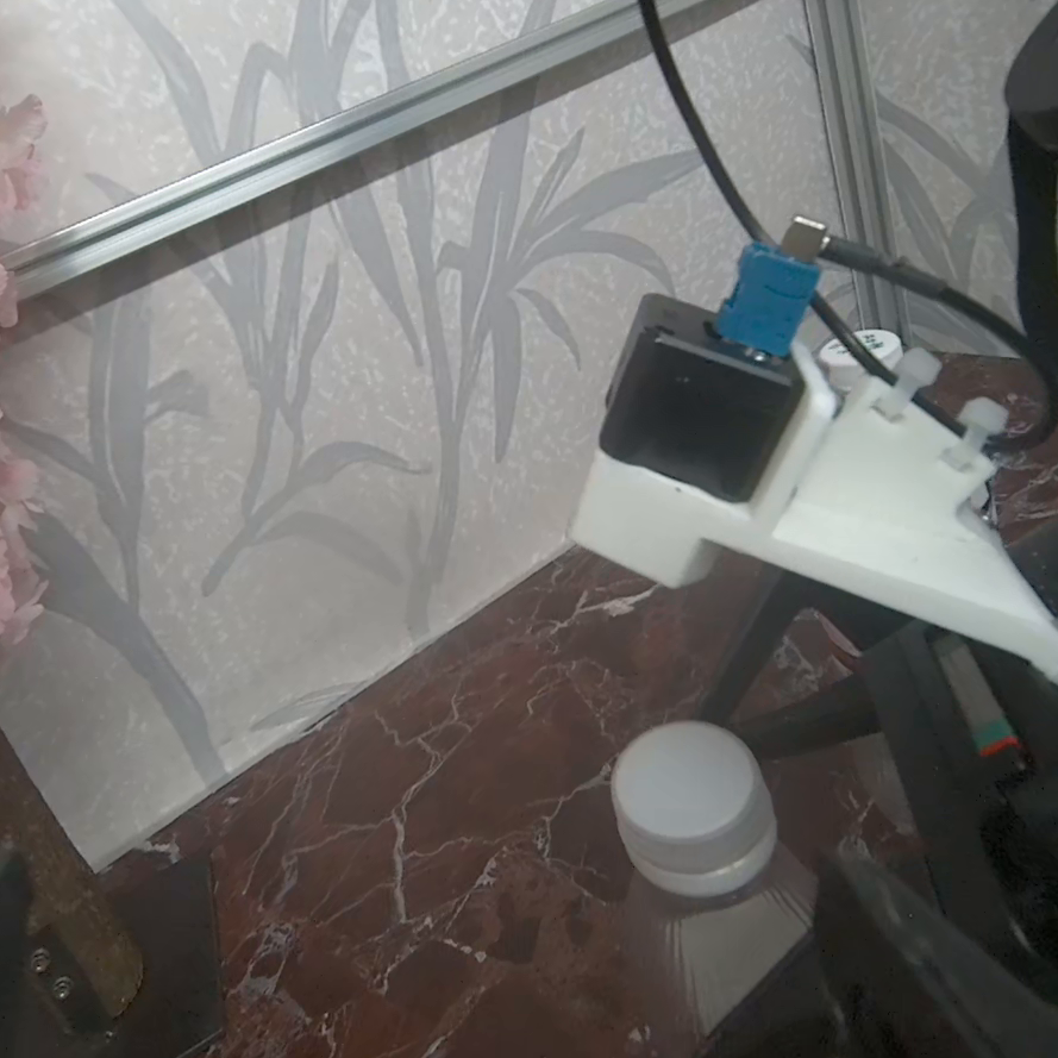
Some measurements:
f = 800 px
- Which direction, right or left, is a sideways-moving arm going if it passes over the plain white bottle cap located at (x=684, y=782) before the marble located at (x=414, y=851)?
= left
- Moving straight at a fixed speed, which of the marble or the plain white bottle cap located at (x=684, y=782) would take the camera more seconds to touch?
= the marble
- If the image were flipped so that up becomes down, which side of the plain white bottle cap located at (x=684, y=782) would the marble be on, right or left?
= left
